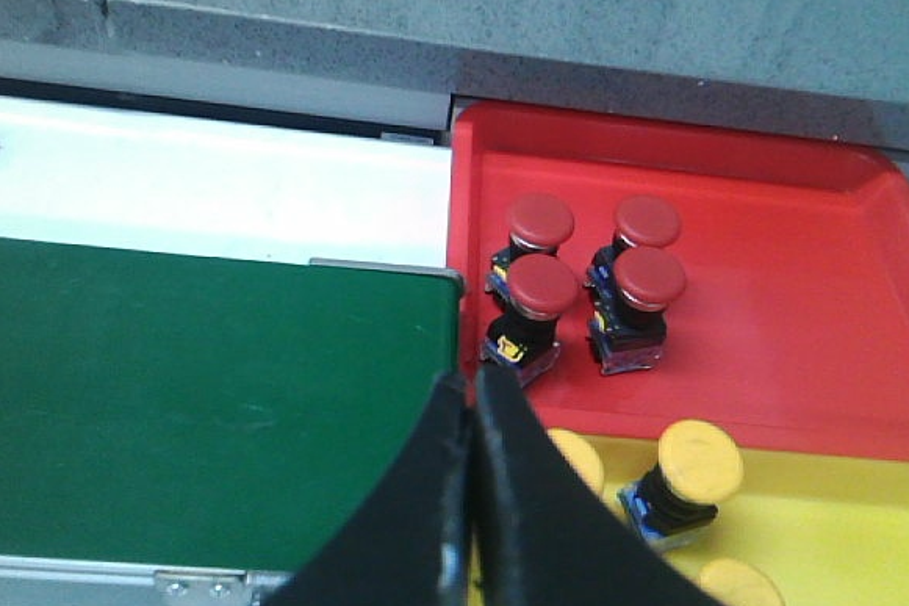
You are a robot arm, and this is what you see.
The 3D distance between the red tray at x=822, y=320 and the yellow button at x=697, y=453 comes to 21 centimetres.
